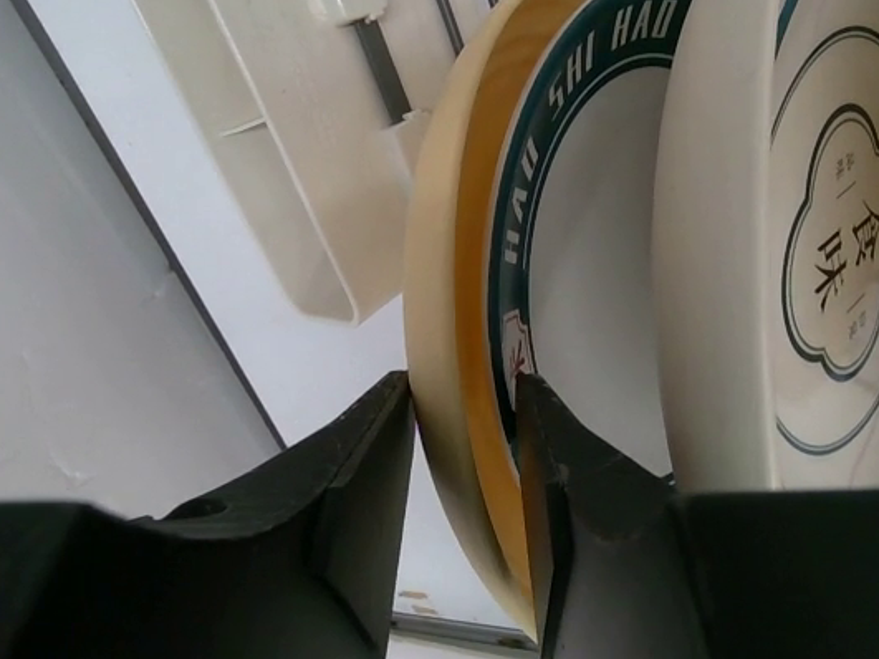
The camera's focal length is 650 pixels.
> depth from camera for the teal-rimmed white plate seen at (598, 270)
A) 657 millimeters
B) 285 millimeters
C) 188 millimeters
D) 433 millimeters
C
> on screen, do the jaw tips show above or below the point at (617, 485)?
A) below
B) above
B
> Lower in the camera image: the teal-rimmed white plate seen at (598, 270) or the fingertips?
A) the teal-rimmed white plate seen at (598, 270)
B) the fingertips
B
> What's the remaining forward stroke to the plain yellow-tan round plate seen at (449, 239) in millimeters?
17 millimeters
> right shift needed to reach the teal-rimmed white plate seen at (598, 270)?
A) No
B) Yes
B
